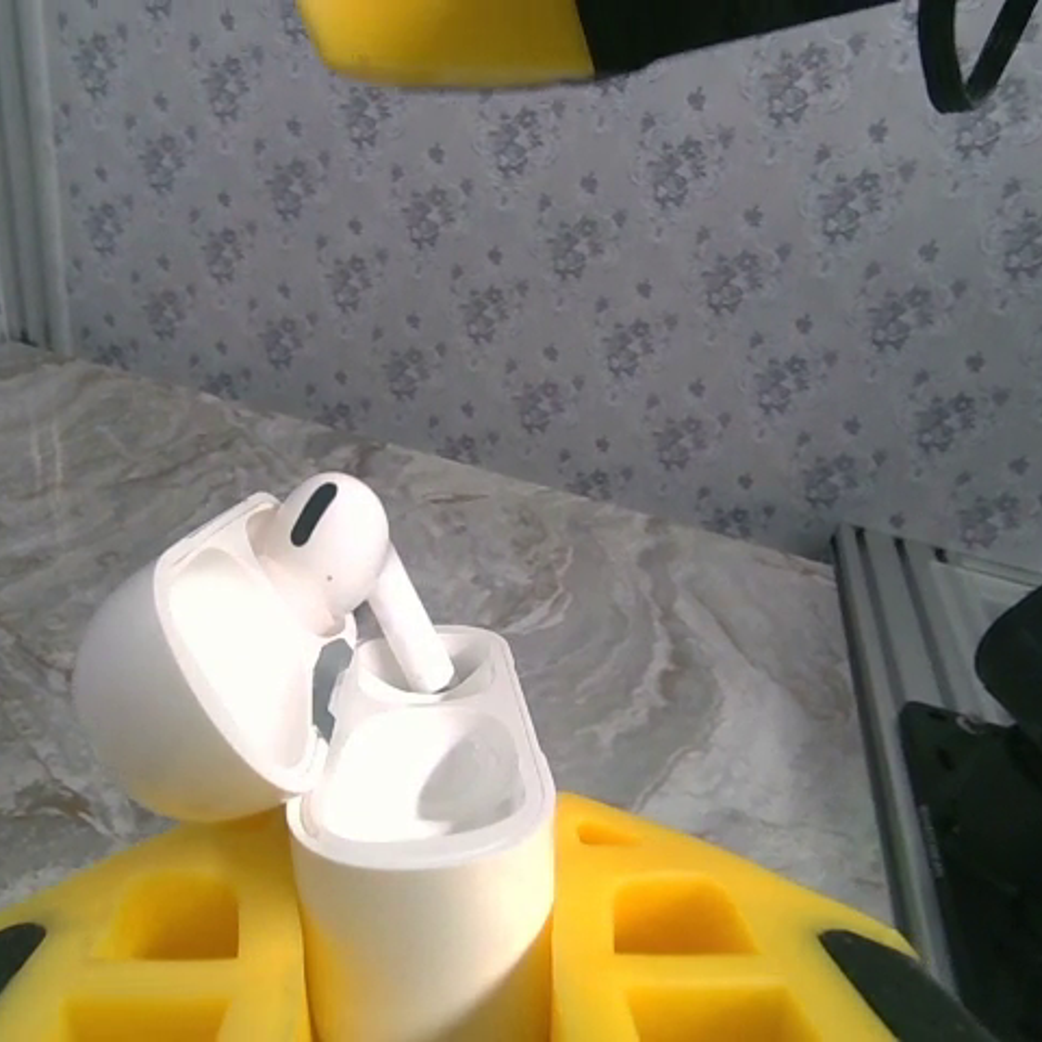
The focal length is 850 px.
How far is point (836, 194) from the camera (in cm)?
57.2
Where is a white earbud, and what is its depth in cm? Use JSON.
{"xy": [326, 552], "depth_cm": 8.1}
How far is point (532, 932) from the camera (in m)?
0.061
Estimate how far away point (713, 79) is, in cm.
56.3
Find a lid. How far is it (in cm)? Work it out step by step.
Position in the image: (196, 656)
Edge pixels: (148, 566), (293, 793)
Size in pixels = √((293 − 148)² + (793 − 566)²) = 269 px
Actual size ≈ 2.1 cm
Depth = focal length × actual size ÷ size in pixels = 850 × 2.1 ÷ 269 = 6.6 cm
